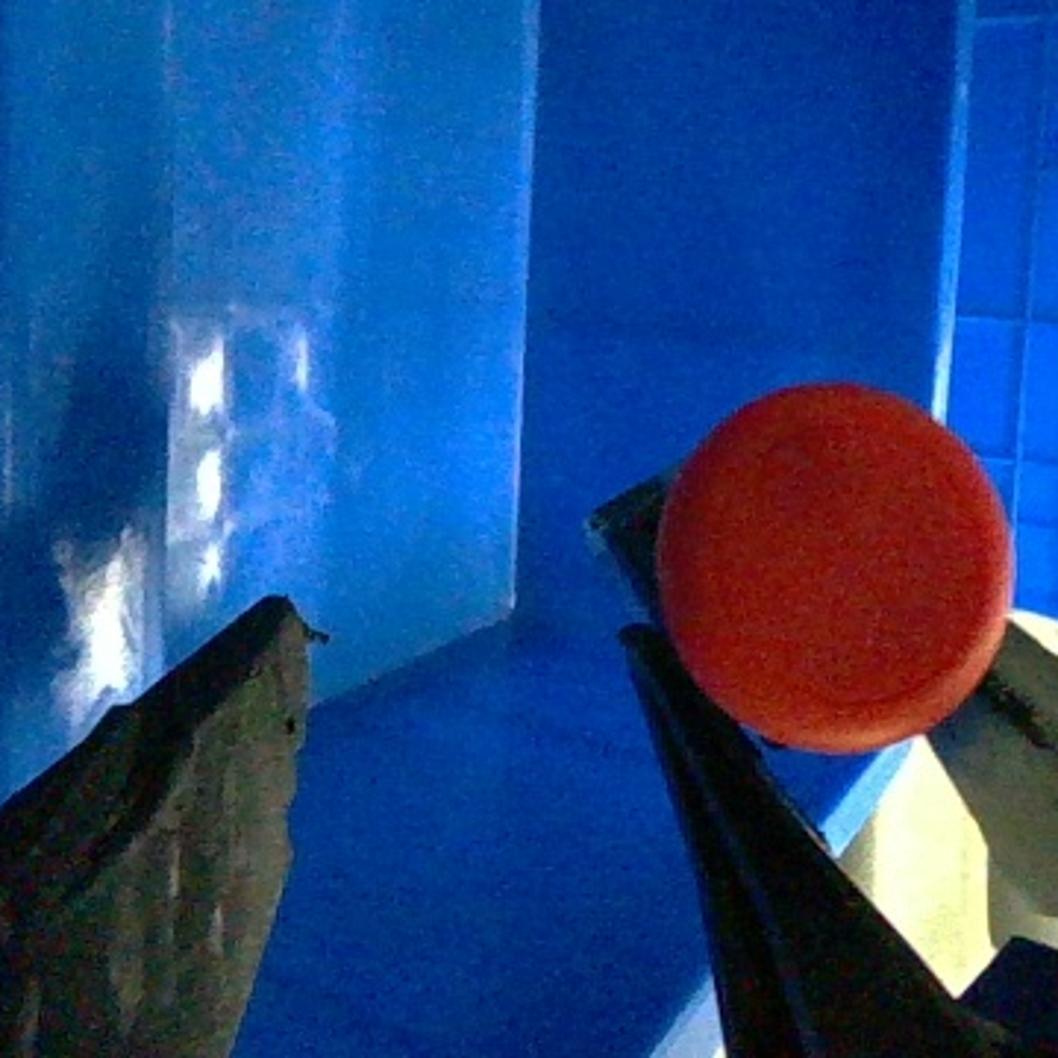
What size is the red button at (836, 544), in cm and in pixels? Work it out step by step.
Real size ≈ 3.5 cm
Opposite edges: (836, 386), (836, 750)
Apparent size = 750 − 386 = 364 px
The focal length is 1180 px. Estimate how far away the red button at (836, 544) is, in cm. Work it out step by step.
Distance from the camera = focal length × real size / apparent size = 1180 × 3.5 / 364 = 11.3 cm
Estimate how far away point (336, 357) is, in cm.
36.2
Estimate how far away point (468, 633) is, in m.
0.437
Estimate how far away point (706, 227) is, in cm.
42.4
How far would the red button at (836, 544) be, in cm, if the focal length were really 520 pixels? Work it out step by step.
Distance from the camera = focal length × real size / apparent size = 520 × 3.5 / 364 = 5.0 cm
